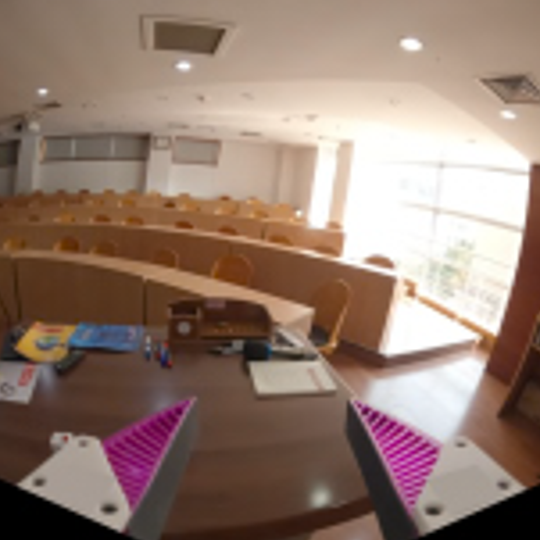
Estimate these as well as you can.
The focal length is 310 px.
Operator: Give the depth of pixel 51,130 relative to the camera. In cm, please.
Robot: 472.6 cm
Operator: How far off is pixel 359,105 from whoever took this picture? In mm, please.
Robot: 2787 mm
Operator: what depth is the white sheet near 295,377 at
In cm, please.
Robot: 96.4 cm
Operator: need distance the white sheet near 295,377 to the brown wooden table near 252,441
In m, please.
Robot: 0.324 m
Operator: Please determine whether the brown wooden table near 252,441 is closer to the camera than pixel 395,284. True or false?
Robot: True
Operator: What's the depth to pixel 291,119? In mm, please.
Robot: 4097 mm
